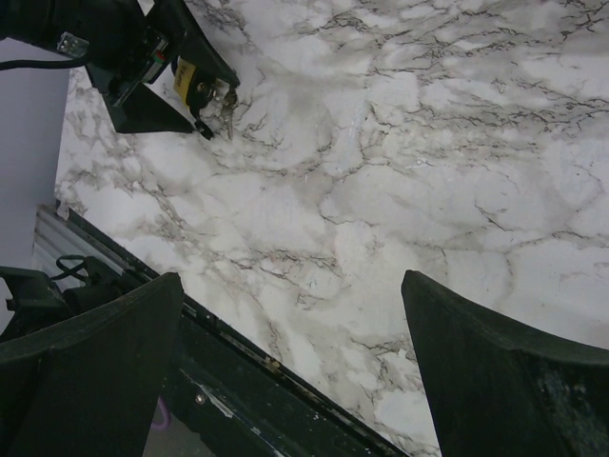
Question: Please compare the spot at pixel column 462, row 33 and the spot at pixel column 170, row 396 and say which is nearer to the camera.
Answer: The spot at pixel column 462, row 33

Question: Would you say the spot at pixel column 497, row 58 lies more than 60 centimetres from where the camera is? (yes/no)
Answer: No

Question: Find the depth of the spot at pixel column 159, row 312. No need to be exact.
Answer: 12 centimetres

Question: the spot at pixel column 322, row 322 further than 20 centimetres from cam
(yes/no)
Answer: Yes

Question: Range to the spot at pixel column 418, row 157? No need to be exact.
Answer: 28 centimetres

